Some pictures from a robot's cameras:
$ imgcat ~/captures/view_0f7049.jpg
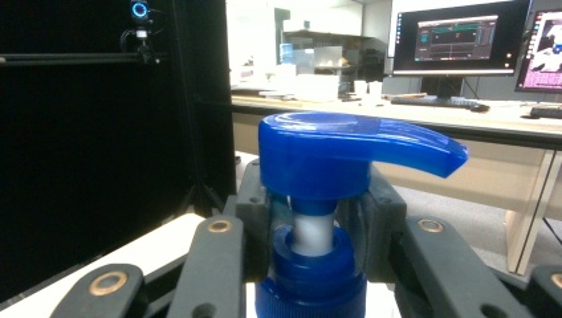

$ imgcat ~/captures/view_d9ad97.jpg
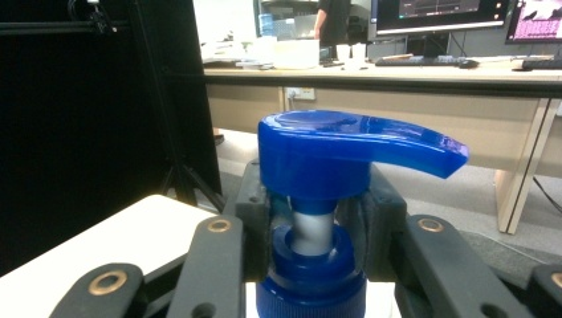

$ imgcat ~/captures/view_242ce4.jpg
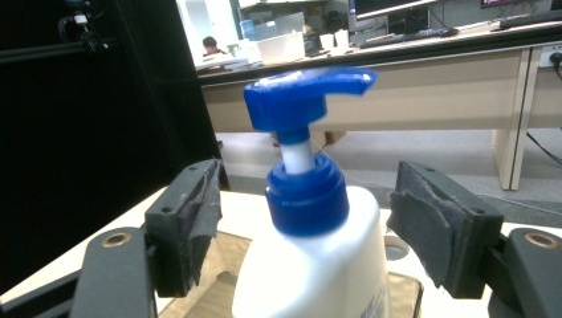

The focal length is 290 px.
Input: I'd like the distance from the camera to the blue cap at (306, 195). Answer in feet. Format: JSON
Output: {"result_ft": 0.4}
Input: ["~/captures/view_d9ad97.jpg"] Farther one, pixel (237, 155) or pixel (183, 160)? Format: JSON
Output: {"result": "pixel (237, 155)"}
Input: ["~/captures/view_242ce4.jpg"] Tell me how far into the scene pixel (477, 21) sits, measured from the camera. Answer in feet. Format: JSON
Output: {"result_ft": 5.4}
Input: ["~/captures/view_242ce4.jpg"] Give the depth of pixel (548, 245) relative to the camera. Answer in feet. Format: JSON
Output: {"result_ft": 0.2}
